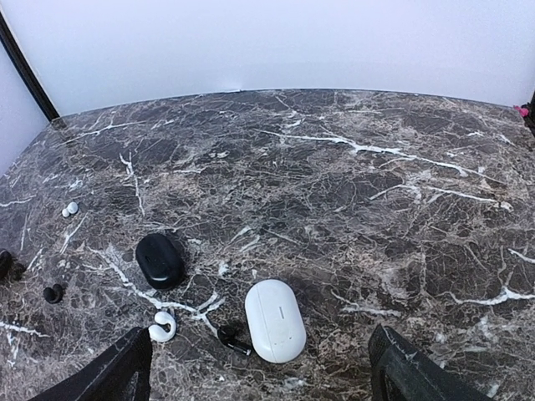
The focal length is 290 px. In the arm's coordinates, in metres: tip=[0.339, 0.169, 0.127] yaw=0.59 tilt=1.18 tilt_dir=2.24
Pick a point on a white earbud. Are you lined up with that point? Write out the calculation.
White earbud: pixel (162, 317)
Spot straight below the gripper: (290, 380)
Gap right in the picture ≈ -0.108 m
Gap up in the picture ≈ 0.052 m
Picture right, in the arm's axes = (cos(yaw), sin(yaw)) = (cos(0.59), sin(0.59)) = (0.831, 0.556)
Picture up, in the arm's axes = (-sin(yaw), cos(yaw)) = (-0.556, 0.831)
Move = gap right × picture right + gap up × picture up = -0.108 × (0.831, 0.556) + 0.052 × (-0.556, 0.831) = (-0.119, -0.017) m
Target = tip + move = (0.339, 0.169) + (-0.119, -0.017) = (0.220, 0.152) m
Length of the move = √((-0.119)² + (-0.017)²) = 0.120 m
Lined up (within 0.02 m)? 0.120 ≥ 0.02, so no
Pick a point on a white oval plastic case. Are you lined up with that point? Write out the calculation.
White oval plastic case: pixel (272, 309)
Spot straight below the gripper: (290, 380)
Gap right in the picture ≈ -0.009 m
Gap up in the picture ≈ 0.051 m
Picture right, in the arm's axes = (cos(yaw), sin(yaw)) = (cos(0.59), sin(0.59)) = (0.831, 0.556)
Picture up, in the arm's axes = (-sin(yaw), cos(yaw)) = (-0.556, 0.831)
Move = gap right × picture right + gap up × picture up = -0.009 × (0.831, 0.556) + 0.051 × (-0.556, 0.831) = (-0.036, 0.037) m
Target = tip + move = (0.339, 0.169) + (-0.036, 0.037) = (0.303, 0.206) m
Length of the move = √((-0.036)² + 0.037²) = 0.052 m
Lined up (within 0.02 m)? 0.052 ≥ 0.02, so no
